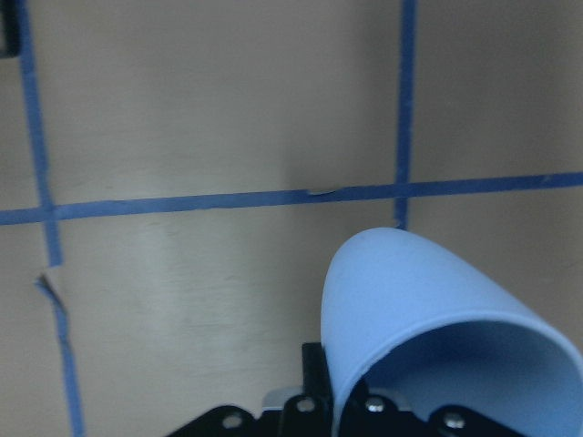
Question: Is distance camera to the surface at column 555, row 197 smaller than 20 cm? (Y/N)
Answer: N.

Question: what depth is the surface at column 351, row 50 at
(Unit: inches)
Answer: 10.7 in.

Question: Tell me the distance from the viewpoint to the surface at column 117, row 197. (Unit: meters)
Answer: 0.287 m.

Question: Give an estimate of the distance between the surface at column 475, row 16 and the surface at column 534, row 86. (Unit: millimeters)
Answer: 61 mm.

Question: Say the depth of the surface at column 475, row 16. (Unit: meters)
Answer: 0.272 m.

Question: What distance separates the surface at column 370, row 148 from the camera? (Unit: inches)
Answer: 11.3 in.

